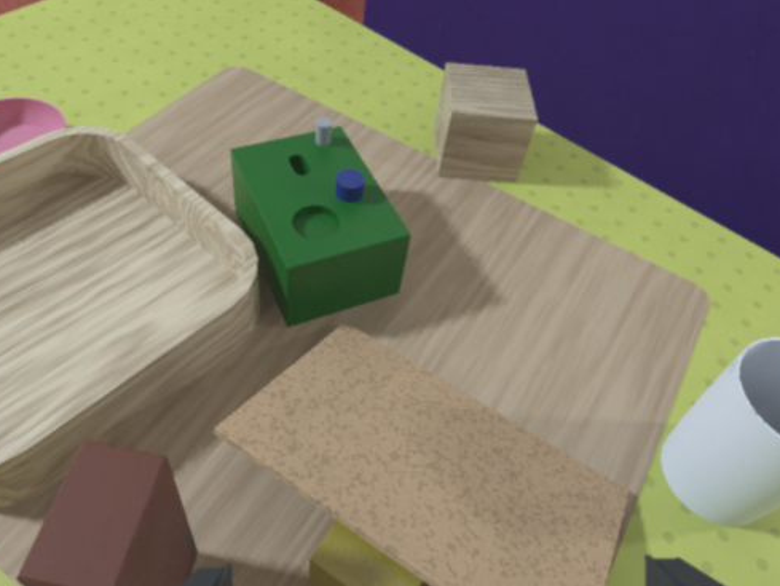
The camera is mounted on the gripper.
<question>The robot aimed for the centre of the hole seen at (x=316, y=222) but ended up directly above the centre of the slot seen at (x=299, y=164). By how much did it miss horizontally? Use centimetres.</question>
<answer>5</answer>
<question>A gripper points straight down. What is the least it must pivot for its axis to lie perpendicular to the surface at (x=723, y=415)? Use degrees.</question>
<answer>90</answer>
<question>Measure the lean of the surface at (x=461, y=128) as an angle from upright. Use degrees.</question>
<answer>0</answer>
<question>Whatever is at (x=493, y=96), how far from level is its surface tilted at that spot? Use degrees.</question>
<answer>0</answer>
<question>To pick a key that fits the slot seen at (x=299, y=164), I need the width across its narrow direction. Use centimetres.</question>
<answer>1</answer>
